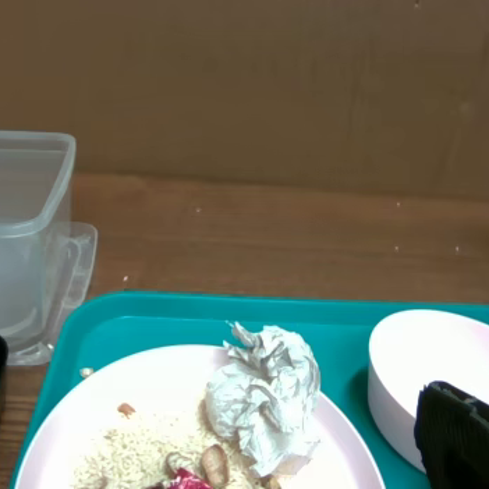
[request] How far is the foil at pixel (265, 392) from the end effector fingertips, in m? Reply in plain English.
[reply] About 0.161 meters straight-line.
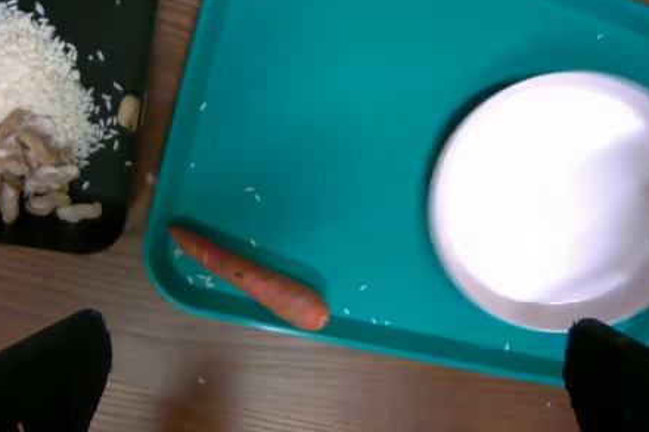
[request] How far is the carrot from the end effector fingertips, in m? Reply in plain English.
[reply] About 0.244 meters straight-line.
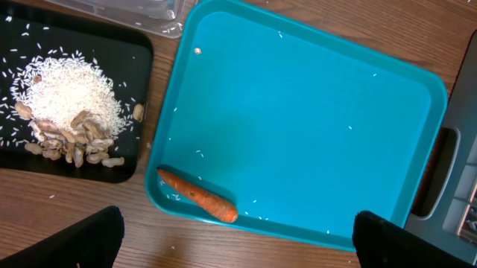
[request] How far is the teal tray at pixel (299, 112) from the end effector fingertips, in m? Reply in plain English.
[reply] About 0.285 meters straight-line.
